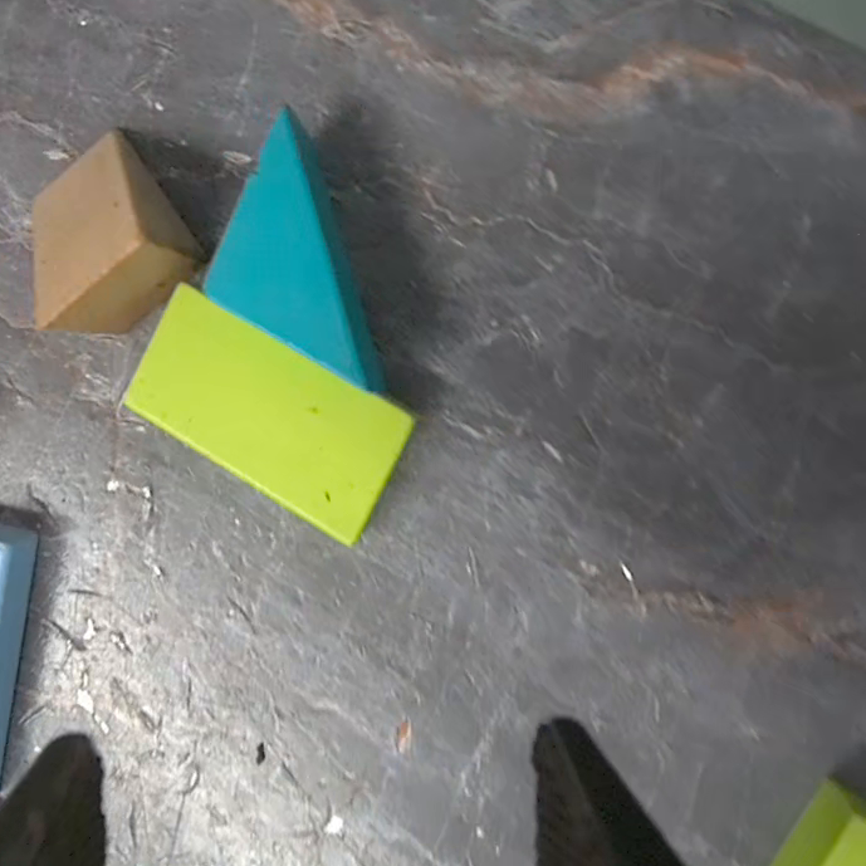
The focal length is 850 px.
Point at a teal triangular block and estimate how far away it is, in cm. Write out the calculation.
Location: (284, 279)
Edge pixels: (204, 291), (343, 247)
Apparent size = √((343 - 204)² + (291 - 247)²) = 146 px
Actual size ≈ 3.0 cm
Depth = focal length · actual size / apparent size = 850 · 3.0 / 146 = 17.5 cm
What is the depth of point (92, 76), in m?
0.214
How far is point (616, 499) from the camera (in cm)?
18.3
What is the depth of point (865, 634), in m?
0.172
